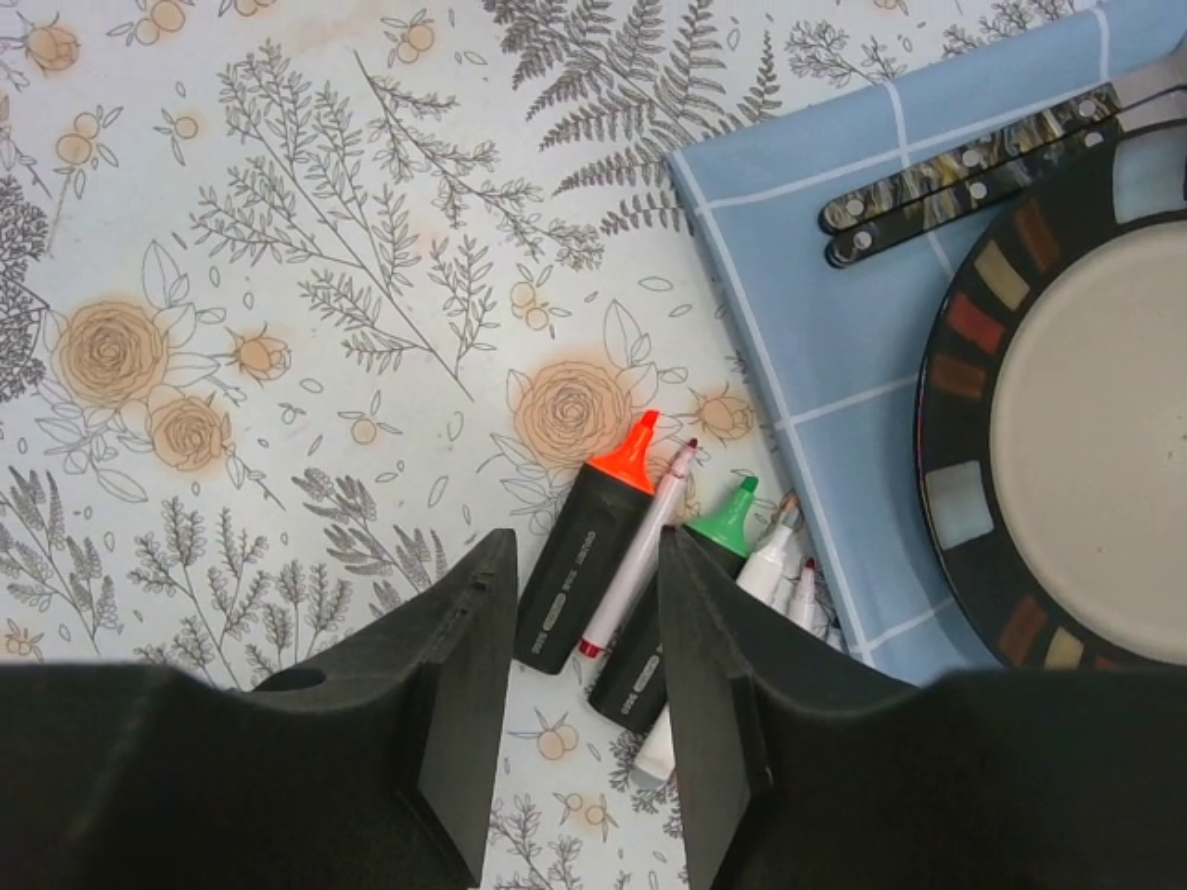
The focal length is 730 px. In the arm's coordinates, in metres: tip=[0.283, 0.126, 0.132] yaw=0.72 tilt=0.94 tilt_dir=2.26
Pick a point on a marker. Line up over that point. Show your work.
Marker: at (607, 501)
Spot straight below the gripper: (581, 527)
Offset right in the picture ≈ 0.009 m
Offset up in the picture ≈ 0.009 m
Picture right, in the arm's axes = (cos(yaw), sin(yaw)) = (cos(0.72), sin(0.72)) = (0.752, 0.659)
Picture up, in the arm's axes = (-sin(yaw), cos(yaw)) = (-0.659, 0.752)
Move = offset right * picture right + offset up * picture up = 0.009 * (0.752, 0.659) + 0.009 * (-0.659, 0.752) = (0.001, 0.013) m
Goal = tip + move = (0.283, 0.126) + (0.001, 0.013) = (0.284, 0.139) m
Distance to move = sqrt(0.001^2 + 0.013^2) = 0.013 m
Lined up to begin with (within 0.02 m)? 0.013 < 0.02, so yes
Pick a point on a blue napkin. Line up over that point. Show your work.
Blue napkin: at (835, 338)
Spot straight below the gripper: (581, 527)
Offset right in the picture ≈ 0.093 m
Offset up in the picture ≈ 0.068 m
Picture right, in the arm's axes = (cos(yaw), sin(yaw)) = (cos(0.72), sin(0.72)) = (0.752, 0.659)
Picture up, in the arm's axes = (-sin(yaw), cos(yaw)) = (-0.659, 0.752)
Move = offset right * picture right + offset up * picture up = 0.093 * (0.752, 0.659) + 0.068 * (-0.659, 0.752) = (0.025, 0.112) m
Goal = tip + move = (0.283, 0.126) + (0.025, 0.112) = (0.308, 0.238) m
Distance to move = sqrt(0.025^2 + 0.112^2) = 0.115 m
Lined up to begin with (within 0.02 m)? 0.115 >= 0.02, so no
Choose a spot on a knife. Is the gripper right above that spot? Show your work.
Knife: at (967, 165)
Spot straight below the gripper: (581, 527)
Offset right in the picture ≈ 0.140 m
Offset up in the picture ≈ 0.130 m
Picture right, in the arm's axes = (cos(yaw), sin(yaw)) = (cos(0.72), sin(0.72)) = (0.752, 0.659)
Picture up, in the arm's axes = (-sin(yaw), cos(yaw)) = (-0.659, 0.752)
Move = offset right * picture right + offset up * picture up = 0.140 * (0.752, 0.659) + 0.130 * (-0.659, 0.752) = (0.020, 0.190) m
Goal = tip + move = (0.283, 0.126) + (0.020, 0.190) = (0.303, 0.316) m
Distance to move = sqrt(0.020^2 + 0.190^2) = 0.191 m
Lined up (within 0.02 m)? 0.191 >= 0.02, so no
